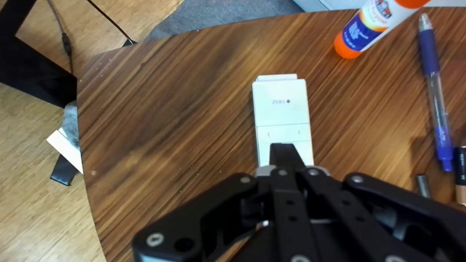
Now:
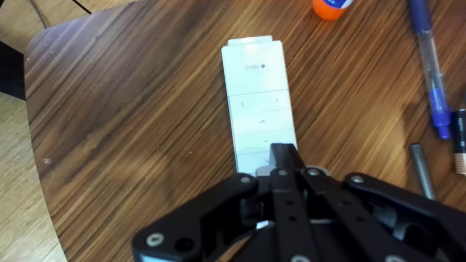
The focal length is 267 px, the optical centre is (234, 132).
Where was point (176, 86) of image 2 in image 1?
[210, 111]
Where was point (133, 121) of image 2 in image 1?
[171, 141]
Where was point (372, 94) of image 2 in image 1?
[384, 128]
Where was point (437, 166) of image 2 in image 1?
[438, 195]
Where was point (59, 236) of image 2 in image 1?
[101, 241]
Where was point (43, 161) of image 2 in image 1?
[90, 173]
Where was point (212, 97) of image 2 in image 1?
[241, 123]
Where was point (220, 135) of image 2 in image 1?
[246, 158]
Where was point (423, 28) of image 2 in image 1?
[432, 70]
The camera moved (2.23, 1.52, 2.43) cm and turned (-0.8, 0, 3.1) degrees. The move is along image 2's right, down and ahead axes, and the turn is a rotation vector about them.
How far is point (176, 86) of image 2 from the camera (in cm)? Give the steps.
In image 1: (210, 111)
Lens distortion: small
With the camera's turn undone = (210, 111) rotated by (0.8, 0, -3.1) degrees = (209, 109)
Shift in x = 209 - 176 = 33 px
Pixels from centre = 209 - 234 = -25 px
Depth = (focal length · move right - pixels from centre · move ahead) / shift = (267 · 2.23 - (-25) · 2.43) / 33 = (595.41 - (-60.75)) / 33 = 656.16 / 33 = 19.9 cm
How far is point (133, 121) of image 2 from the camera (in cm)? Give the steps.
In image 1: (171, 141)
Lens distortion: small
With the camera's turn undone = (171, 141) rotated by (0.8, 0, -3.1) degrees = (172, 141)
Shift in x = 172 - 133 = 39 px
Pixels from centre = 172 - 234 = -62 px
Depth = (focal length · move right - pixels from centre · move ahead) / shift = (267 · 2.23 - (-62) · 2.43) / 39 = (595.41 - (-150.66)) / 39 = 746.07 / 39 = 19.1 cm
